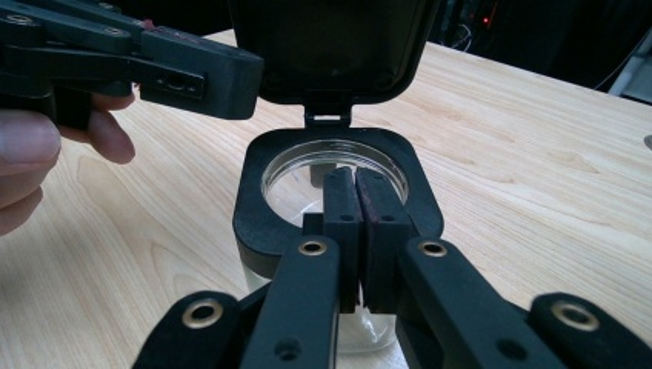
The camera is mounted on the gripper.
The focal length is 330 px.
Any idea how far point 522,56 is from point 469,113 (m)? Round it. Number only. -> 1.40
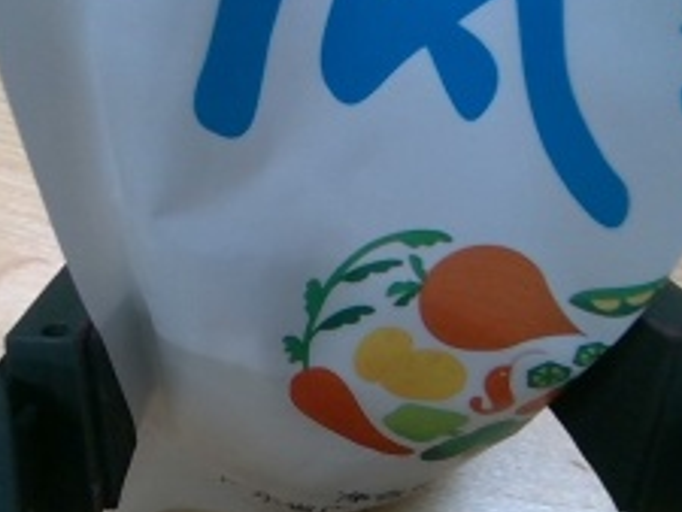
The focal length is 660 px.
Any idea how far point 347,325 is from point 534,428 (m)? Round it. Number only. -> 0.09
